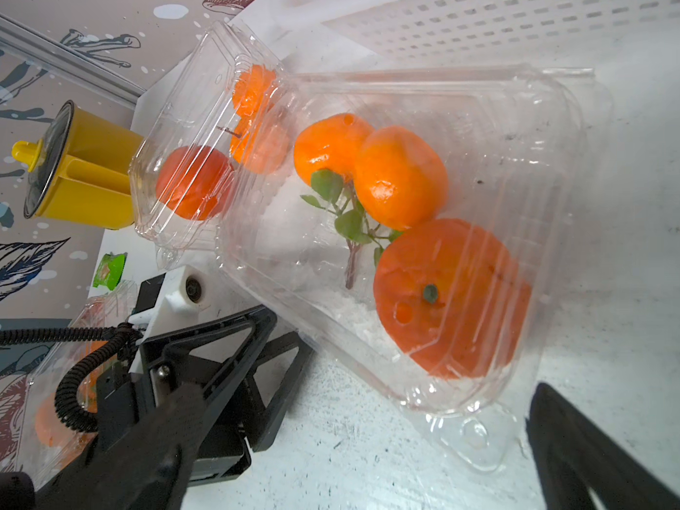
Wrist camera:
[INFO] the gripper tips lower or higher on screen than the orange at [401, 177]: Lower
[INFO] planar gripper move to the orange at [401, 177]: 0.02 m to the right and 0.03 m up
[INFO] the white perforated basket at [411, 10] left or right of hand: Right
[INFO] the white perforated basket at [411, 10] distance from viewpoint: 0.19 m
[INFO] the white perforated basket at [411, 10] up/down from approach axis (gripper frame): 0.10 m up
